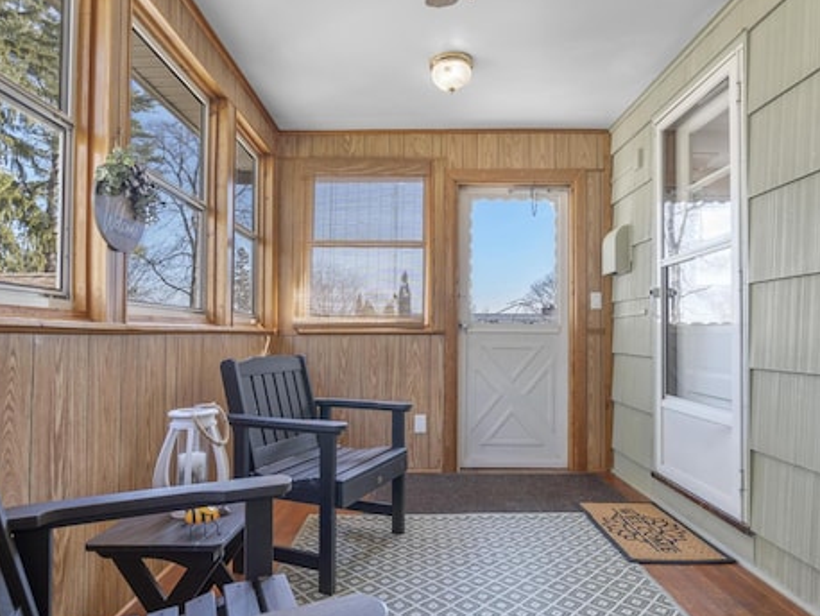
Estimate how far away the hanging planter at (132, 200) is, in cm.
168.7
